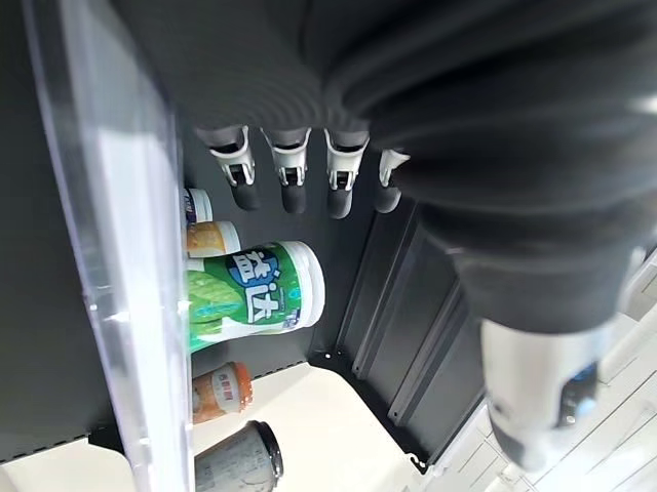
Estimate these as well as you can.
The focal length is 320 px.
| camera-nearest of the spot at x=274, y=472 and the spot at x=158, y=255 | the spot at x=158, y=255 |
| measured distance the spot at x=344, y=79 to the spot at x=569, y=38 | 36 mm |
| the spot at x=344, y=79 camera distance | 61 mm |
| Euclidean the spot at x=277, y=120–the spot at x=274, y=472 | 399 mm |
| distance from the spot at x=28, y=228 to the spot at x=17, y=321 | 109 mm |
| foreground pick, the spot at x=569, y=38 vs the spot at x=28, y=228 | the spot at x=569, y=38 |
